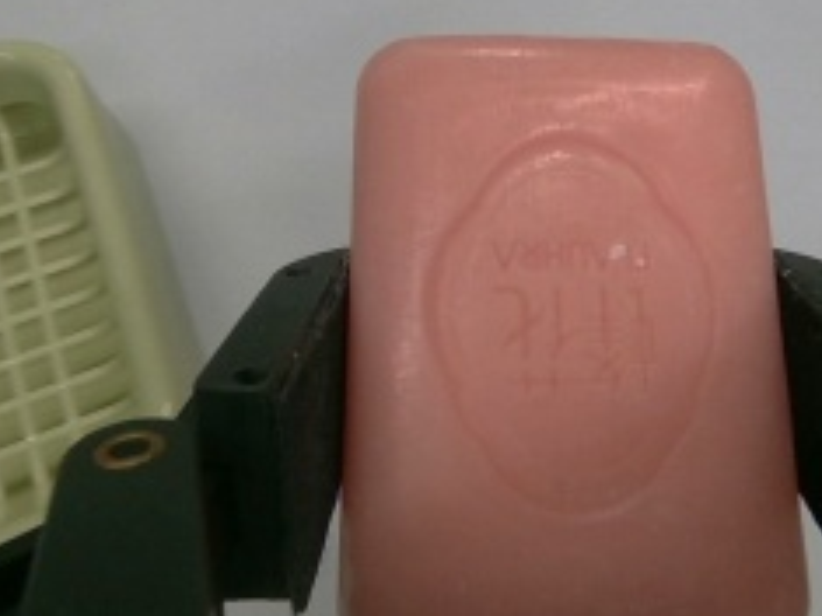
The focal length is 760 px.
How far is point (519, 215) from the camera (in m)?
0.09
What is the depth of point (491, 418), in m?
0.08
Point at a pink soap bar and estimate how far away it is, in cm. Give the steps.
Location: (571, 509)
Endpoints: (351, 357), (781, 357)
Size in pixels = 781 - 351 = 430 px
Physical size ≈ 4.9 cm
Distance = focal length * physical size / size in pixels = 760 * 4.9 / 430 = 8.7 cm
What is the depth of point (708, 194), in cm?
8.9
